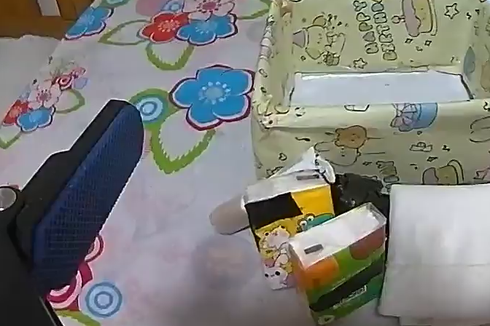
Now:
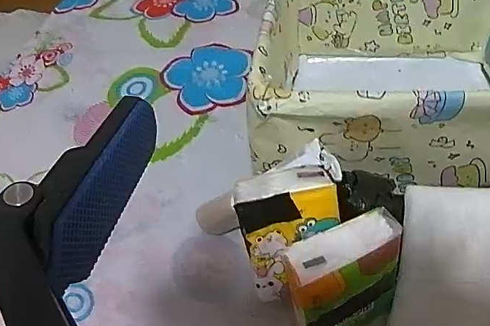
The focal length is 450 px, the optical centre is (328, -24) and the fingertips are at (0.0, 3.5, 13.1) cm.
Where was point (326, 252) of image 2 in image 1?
[323, 241]
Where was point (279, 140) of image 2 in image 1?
[280, 149]
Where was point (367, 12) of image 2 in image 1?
[354, 32]
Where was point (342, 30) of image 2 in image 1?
[332, 49]
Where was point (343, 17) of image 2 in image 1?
[333, 39]
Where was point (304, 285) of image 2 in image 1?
[305, 268]
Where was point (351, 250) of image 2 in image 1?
[343, 238]
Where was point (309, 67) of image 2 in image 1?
[304, 84]
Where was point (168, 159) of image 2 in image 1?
[181, 170]
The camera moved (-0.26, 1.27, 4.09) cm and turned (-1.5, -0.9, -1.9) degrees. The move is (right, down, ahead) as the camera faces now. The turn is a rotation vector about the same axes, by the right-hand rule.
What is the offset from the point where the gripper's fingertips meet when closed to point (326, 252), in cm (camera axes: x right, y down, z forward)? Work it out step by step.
Match in image 1: (323, 241)
Lens distortion: too large to triangulate
Depth: about 17.1 cm
Right of the camera: about -0.1 cm
Down from the camera: about 12.2 cm
From the fingertips = (right, down, depth) - fingertips = (-0.1, 12.2, 17.1) - (0.0, 3.5, 13.1) = (-0.1, 8.7, 4.0) cm
Between the fingers? no
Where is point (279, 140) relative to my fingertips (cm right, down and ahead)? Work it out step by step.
Match in image 1: (280, 149)
Lens distortion: too large to triangulate
Depth: about 23.9 cm
Right of the camera: about -2.7 cm
Down from the camera: about 9.2 cm
From the fingertips = (right, down, depth) - fingertips = (-2.7, 9.2, 23.9) - (0.0, 3.5, 13.1) = (-2.7, 5.7, 10.8) cm
Between the fingers? no
